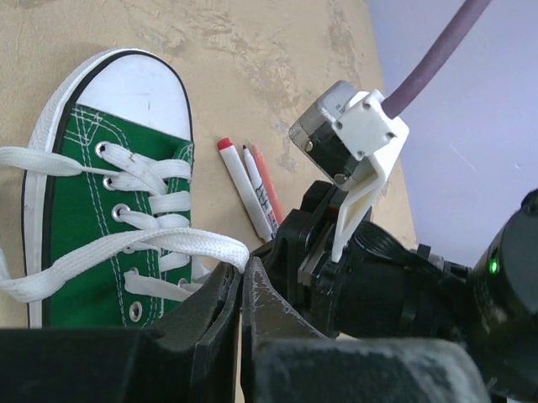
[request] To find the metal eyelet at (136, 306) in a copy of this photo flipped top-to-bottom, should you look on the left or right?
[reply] Left.
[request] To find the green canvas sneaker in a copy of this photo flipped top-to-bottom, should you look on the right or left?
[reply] Left.
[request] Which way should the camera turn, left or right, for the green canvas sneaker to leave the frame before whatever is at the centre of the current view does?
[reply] Right.
